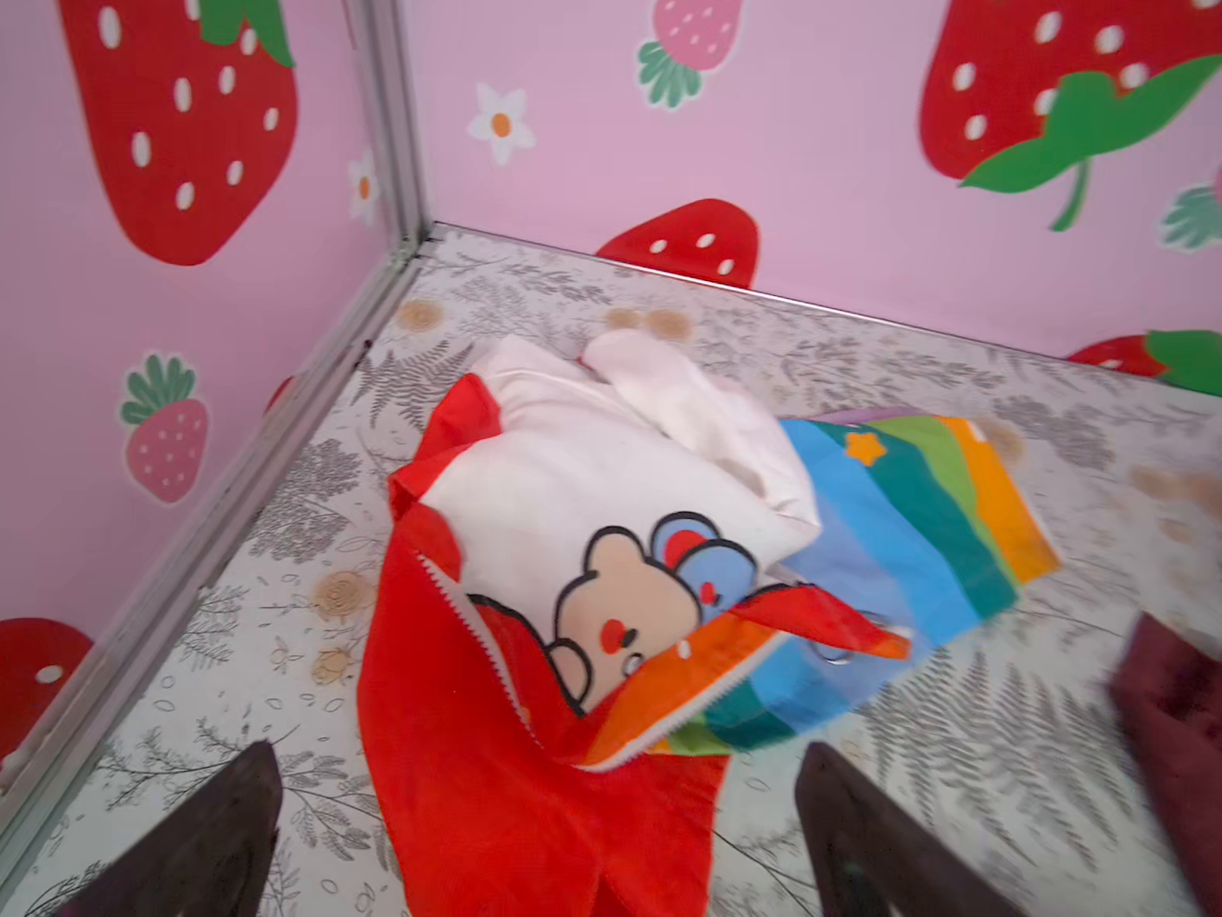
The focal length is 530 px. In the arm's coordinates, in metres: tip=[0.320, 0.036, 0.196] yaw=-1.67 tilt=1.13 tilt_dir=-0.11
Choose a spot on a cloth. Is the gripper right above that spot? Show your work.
Cloth: at (593, 498)
Going straight down, the gripper lands at: (531, 847)
Error right in the image ≈ 0.024 m
Error up in the image ≈ 0.106 m
Image right, in the arm's axes = (cos(yaw), sin(yaw)) = (cos(-1.67), sin(-1.67)) = (-0.099, -0.995)
Image up, in the arm's axes = (-sin(yaw), cos(yaw)) = (0.995, -0.099)
Move = error right · image right + error up · image up = 0.024 · (-0.099, -0.995) + 0.106 · (0.995, -0.099) = (0.103, -0.034) m
Target = tip + move = (0.320, 0.036) + (0.103, -0.034) = (0.423, 0.002) m
Distance to move = √(0.103² + (-0.034)²) = 0.108 m
Lined up (within 0.02 m)? 0.108 ≥ 0.02, so no
